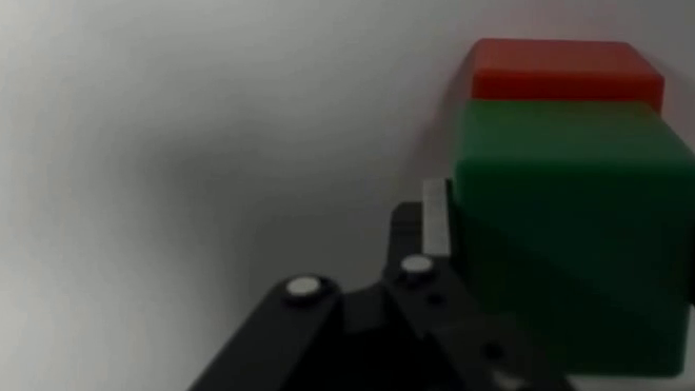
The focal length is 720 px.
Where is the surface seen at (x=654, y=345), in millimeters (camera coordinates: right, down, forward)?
(66, 32, 151)

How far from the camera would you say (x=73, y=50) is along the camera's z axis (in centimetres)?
25.7

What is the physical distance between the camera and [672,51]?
0.716ft

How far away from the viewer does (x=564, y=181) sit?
14.2 cm

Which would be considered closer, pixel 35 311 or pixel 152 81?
pixel 152 81

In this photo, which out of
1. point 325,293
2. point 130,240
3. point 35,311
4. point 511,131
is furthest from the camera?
point 35,311

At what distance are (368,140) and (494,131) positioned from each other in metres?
0.092

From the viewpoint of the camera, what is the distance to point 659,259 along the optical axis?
144 mm

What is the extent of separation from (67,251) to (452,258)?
20.3 cm

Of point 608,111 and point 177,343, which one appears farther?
point 177,343

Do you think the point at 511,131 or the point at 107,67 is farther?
the point at 107,67

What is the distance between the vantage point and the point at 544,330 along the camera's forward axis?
15.5 centimetres

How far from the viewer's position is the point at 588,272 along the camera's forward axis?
14.8 centimetres

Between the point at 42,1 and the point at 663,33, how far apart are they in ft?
0.678

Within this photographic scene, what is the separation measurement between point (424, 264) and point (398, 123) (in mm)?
127

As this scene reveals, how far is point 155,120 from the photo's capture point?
0.261 meters

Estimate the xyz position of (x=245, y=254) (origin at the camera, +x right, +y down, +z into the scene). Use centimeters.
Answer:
(-3.7, 2.1, 27.6)

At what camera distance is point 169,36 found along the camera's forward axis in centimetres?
24.8

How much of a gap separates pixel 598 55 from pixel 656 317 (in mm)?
86

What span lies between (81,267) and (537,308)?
19.8 cm

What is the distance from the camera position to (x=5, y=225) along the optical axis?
0.290 meters

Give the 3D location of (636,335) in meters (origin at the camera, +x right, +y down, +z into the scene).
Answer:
(0.062, 0.030, 0.151)

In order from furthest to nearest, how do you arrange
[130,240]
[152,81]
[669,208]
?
[130,240] > [152,81] > [669,208]
